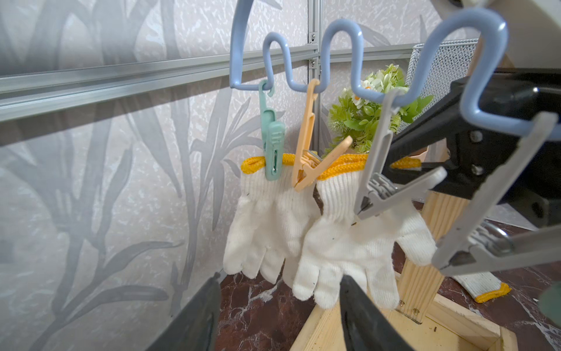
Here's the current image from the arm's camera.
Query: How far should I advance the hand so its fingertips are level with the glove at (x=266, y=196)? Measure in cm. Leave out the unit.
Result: 10.8
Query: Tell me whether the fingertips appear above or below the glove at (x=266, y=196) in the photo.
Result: below
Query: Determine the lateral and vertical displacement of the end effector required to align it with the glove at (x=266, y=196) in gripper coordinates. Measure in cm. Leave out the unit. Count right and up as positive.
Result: (-1.4, -2.2)
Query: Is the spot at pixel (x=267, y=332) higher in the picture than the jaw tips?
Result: no
